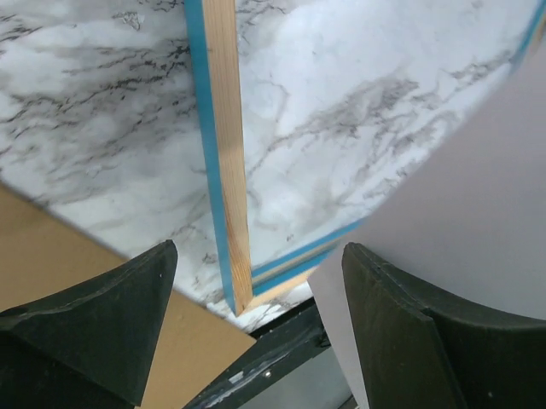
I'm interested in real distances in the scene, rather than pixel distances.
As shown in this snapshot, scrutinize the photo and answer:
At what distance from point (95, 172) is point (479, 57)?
305mm

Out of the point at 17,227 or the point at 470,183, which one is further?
the point at 17,227

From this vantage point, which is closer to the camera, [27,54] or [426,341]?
[426,341]

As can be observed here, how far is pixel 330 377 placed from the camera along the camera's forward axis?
545mm

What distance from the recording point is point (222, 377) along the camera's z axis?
1.139 feet

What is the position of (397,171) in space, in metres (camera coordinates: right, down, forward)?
(0.114, -0.034, 0.309)

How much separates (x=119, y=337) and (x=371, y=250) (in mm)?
96

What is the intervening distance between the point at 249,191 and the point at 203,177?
0.120 ft

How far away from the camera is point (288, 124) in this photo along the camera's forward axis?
0.206 meters

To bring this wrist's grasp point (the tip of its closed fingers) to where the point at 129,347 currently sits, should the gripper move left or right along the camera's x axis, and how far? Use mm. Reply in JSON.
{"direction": "left", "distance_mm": 38}

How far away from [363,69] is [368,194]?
0.394ft

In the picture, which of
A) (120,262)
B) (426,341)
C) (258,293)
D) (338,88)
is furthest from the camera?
(258,293)

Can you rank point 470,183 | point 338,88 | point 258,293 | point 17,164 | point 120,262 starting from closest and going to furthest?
point 470,183, point 17,164, point 120,262, point 338,88, point 258,293

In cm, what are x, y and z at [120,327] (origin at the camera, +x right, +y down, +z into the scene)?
(-4.4, 3.4, 9.5)

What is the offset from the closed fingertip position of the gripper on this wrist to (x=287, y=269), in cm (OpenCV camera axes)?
(1.7, 3.2, 13.0)

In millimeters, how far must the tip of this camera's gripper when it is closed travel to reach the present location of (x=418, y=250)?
65

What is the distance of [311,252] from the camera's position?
293 mm

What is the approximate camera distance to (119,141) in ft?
0.510

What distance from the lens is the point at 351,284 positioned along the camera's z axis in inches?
5.25

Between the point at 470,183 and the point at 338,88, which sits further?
the point at 338,88

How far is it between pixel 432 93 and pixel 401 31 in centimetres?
7.6

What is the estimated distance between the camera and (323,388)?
56.8cm

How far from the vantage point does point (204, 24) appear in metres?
0.136

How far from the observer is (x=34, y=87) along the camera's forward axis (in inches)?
4.98

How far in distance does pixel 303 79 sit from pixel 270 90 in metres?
0.023

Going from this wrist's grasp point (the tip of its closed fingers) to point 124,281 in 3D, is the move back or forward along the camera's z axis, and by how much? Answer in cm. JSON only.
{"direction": "back", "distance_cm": 5.2}

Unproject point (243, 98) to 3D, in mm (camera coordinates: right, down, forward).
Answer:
(-17, -59, 179)
